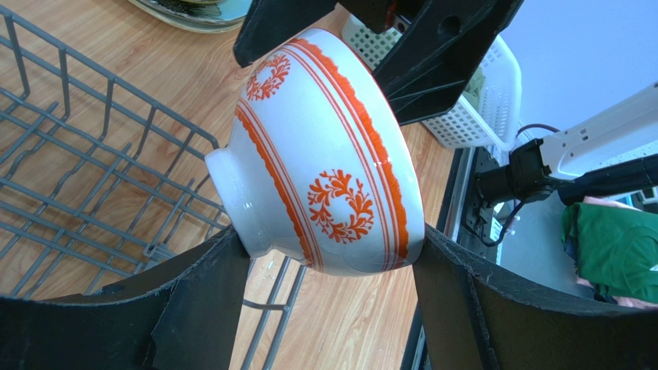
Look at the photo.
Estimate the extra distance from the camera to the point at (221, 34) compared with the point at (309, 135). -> 284mm.
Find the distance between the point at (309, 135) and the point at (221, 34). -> 351mm.
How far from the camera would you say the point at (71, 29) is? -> 297mm.
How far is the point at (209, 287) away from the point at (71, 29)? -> 332mm.
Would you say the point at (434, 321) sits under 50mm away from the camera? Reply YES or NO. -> NO.
